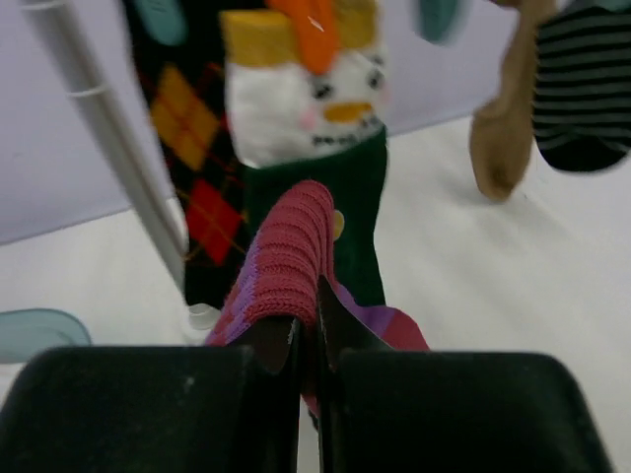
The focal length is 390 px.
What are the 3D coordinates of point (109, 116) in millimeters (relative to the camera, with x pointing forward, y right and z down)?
(222, -119, -70)

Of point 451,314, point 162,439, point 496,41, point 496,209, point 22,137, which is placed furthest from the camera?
point 496,41

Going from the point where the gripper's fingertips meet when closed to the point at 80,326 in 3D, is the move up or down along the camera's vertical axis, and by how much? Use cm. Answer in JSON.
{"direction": "down", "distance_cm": 5.6}

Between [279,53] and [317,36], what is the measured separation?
0.046 feet

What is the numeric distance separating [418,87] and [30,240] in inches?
23.96

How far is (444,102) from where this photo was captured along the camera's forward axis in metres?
0.609

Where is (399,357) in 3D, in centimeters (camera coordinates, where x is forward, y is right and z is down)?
(3.5, 0.7, 1.1)

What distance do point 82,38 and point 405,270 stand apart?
33.2 centimetres

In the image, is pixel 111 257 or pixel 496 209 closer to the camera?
pixel 496 209

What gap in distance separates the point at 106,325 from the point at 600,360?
47.3 cm

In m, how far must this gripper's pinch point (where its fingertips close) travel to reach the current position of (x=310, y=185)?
0.041

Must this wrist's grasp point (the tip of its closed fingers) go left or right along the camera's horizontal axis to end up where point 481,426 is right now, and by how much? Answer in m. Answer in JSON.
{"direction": "right", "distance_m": 0.017}

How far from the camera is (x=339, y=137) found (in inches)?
6.18

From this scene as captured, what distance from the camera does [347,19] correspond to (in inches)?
5.17

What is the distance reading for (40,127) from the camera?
0.488 m

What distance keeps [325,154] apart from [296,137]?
15mm

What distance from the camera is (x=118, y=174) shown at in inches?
9.69

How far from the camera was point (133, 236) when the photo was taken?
0.519m

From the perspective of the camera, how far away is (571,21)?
28.4 cm

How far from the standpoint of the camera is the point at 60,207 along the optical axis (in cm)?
56.4

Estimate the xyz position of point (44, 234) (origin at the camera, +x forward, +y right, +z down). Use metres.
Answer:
(0.567, -0.402, -0.007)

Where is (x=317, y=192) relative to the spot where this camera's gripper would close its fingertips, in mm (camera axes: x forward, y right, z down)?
(7, 4, -37)

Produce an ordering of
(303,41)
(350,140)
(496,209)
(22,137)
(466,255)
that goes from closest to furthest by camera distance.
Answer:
(303,41)
(350,140)
(466,255)
(496,209)
(22,137)

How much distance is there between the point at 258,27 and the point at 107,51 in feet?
1.397

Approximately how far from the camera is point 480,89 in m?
0.611

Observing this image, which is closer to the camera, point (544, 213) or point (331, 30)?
point (331, 30)

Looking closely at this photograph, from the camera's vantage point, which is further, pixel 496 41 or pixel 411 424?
pixel 496 41
